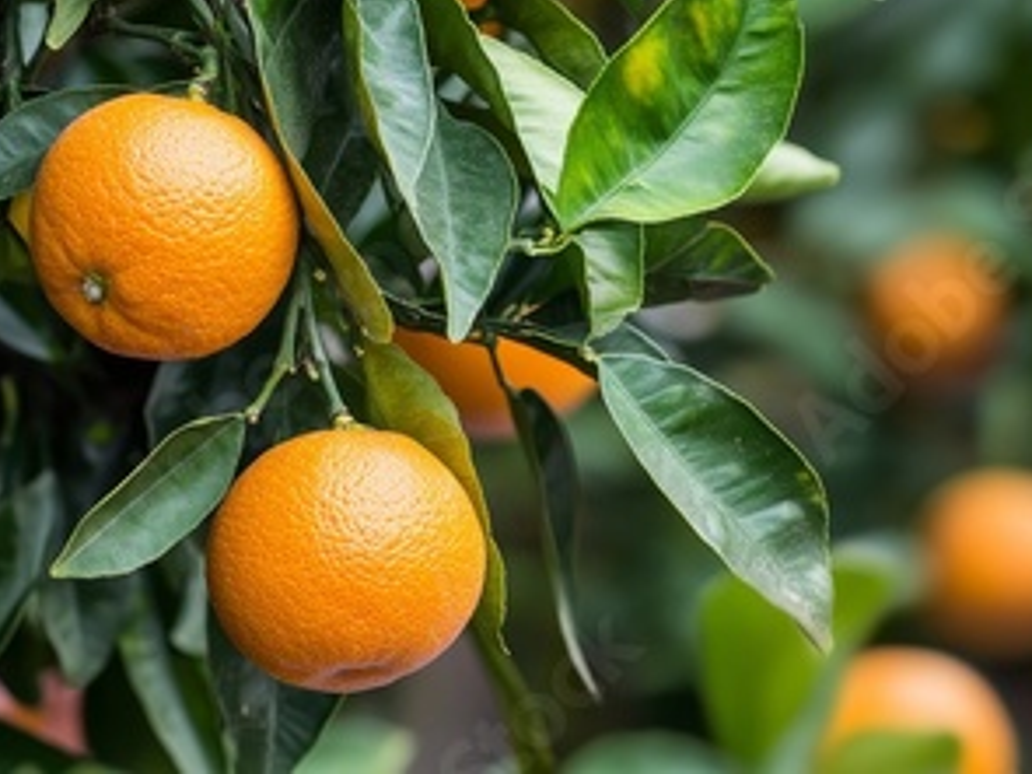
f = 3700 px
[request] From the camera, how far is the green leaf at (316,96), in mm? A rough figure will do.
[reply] 938
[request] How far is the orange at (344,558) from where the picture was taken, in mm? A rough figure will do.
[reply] 920
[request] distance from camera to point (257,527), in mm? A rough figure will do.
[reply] 929
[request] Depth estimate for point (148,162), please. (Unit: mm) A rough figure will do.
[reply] 899
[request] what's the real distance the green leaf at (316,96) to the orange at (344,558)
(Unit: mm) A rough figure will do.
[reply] 117
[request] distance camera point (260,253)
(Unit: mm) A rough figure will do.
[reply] 911
